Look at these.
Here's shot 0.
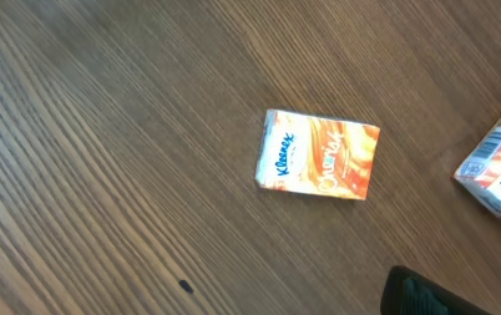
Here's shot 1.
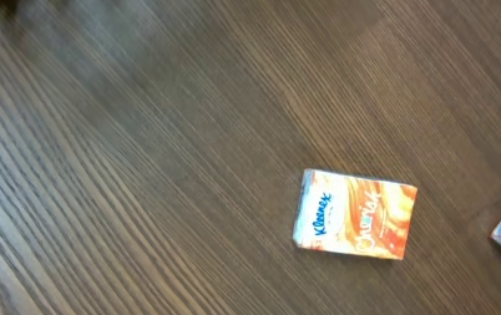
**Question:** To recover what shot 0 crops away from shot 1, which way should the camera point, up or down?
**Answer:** Up

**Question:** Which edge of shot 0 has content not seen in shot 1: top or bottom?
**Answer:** Bottom

